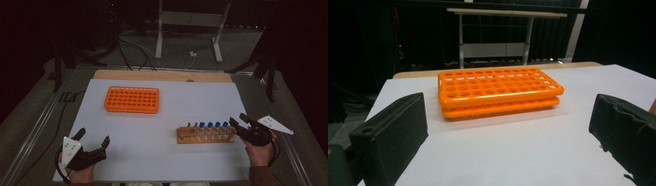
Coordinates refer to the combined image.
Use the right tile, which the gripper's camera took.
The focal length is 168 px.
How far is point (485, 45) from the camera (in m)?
1.82
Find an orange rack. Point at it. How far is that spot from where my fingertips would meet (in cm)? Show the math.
Where the fingertips would meet: at (507, 102), depth ≈ 11.2 cm
Orange rack: at (498, 90), depth ≈ 31.9 cm
Ahead = object depth - fingertip depth = 31.9 - 11.2 = 20.7 cm
Right of the fingertips ≈ 0.3 cm
Down from the fingertips ≈ -1.0 cm
Total distance = √(ahead² + right² + down²) = √(20.7² + 0.3² + (-1.0)²) = 20.7 cm
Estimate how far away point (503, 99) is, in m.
0.31
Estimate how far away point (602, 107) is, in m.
0.08
